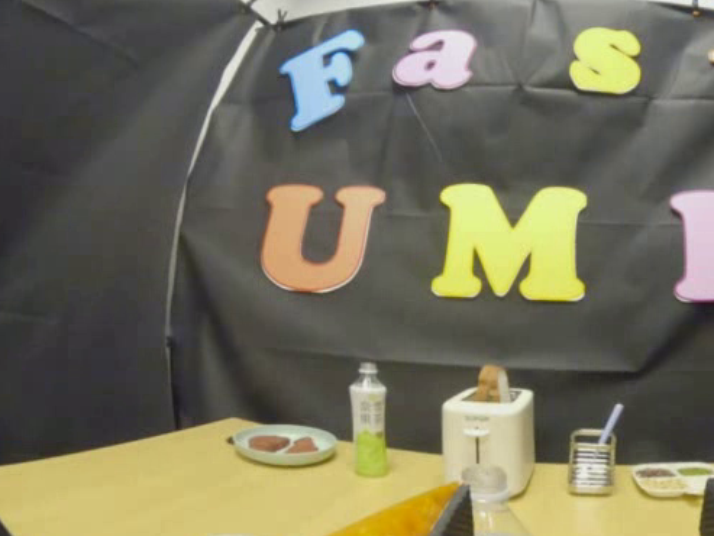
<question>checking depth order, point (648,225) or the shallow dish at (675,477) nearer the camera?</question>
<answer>The shallow dish at (675,477) is closer.</answer>
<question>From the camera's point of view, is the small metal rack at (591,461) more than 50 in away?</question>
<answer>no</answer>
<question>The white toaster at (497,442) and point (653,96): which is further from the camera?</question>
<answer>Point (653,96) lies farther out.</answer>
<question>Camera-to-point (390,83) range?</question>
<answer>About 47.4 in.</answer>
